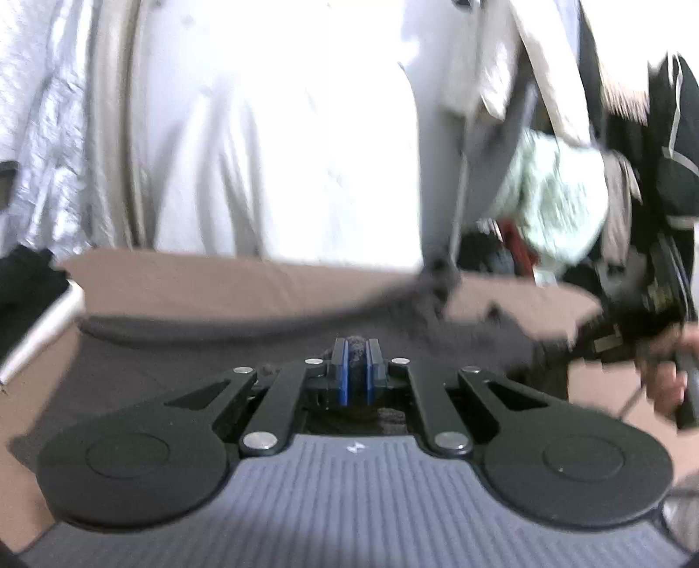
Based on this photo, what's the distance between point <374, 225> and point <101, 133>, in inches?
About 41.4in, straight-line.
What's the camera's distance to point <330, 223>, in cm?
Approximately 82.5cm.
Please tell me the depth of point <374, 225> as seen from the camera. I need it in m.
Close to 0.828m.
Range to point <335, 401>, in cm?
Close to 10.3cm.
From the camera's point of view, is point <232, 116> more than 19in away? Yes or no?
Yes.
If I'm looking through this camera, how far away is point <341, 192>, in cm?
About 80.8cm from the camera.
